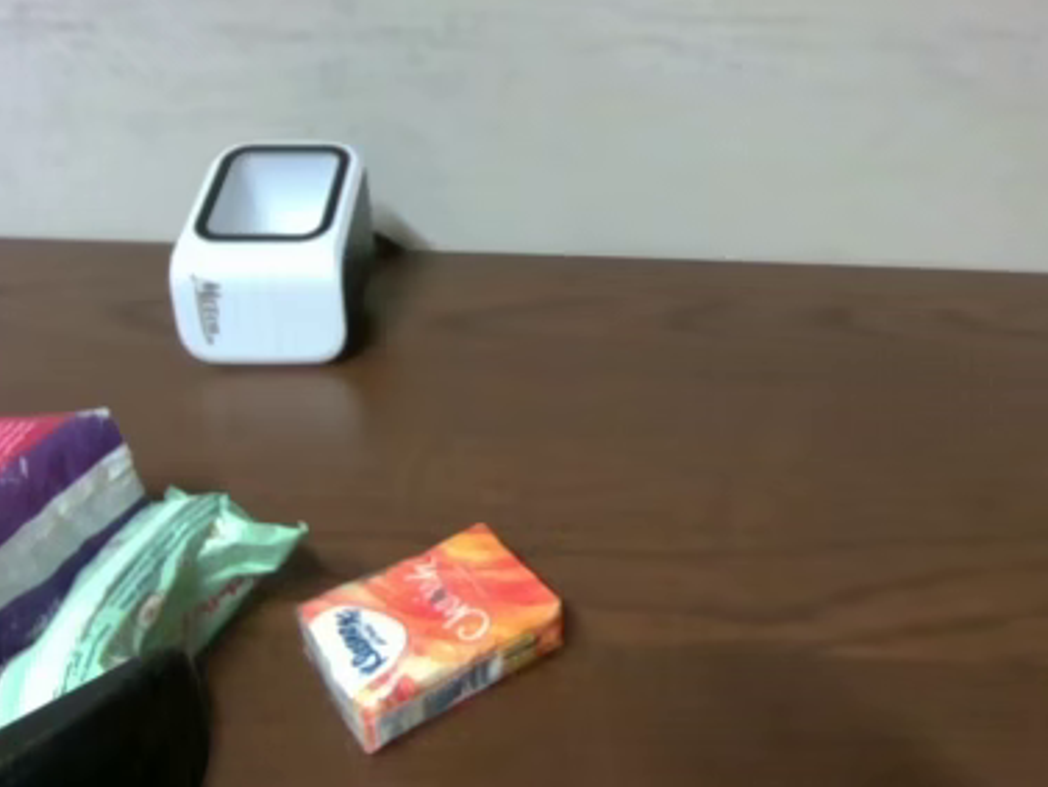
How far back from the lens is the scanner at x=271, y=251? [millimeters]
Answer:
458 millimeters.
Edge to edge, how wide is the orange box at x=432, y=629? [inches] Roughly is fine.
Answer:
3 inches.
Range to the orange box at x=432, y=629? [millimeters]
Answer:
287 millimeters.
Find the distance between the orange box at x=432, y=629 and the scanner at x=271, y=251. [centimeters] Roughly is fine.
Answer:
26 centimeters.
